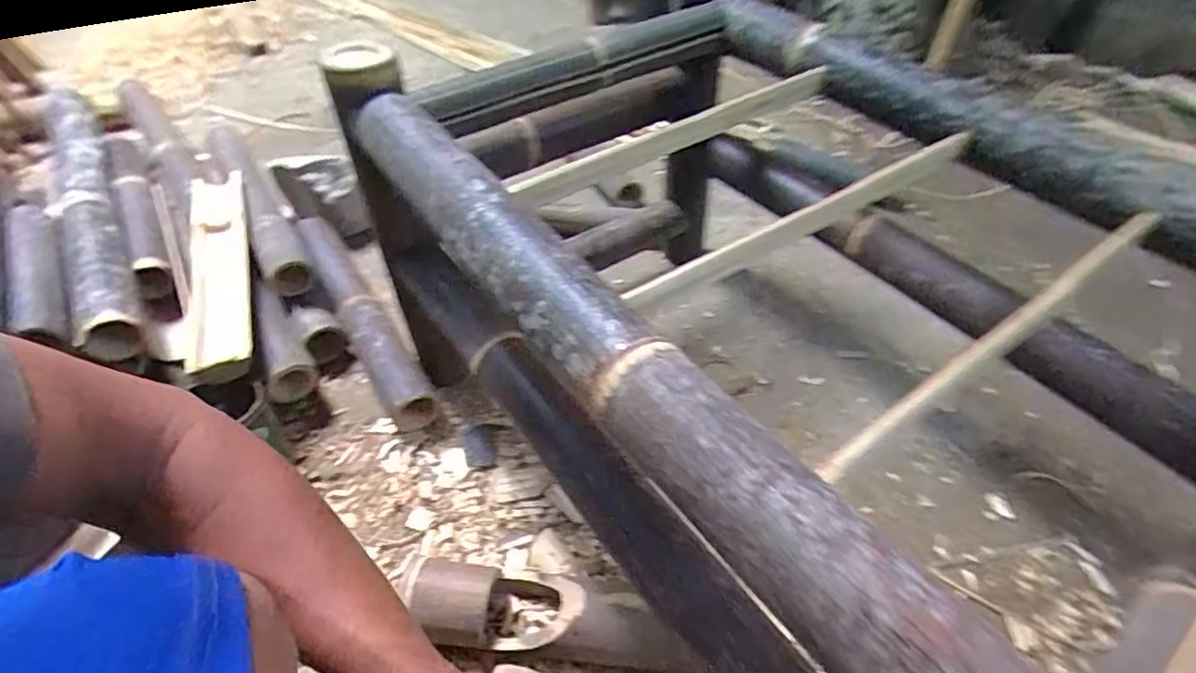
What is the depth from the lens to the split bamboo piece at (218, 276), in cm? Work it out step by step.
Opposite edges: (230, 172), (230, 381)
Real size across the view ≈ 32.4 cm
Apparent size = 381 - 172 = 209 px
Focal length ≈ 610 px
Distance = focal length · real size / apparent size = 610 · 32.4 / 209 = 94.6 cm
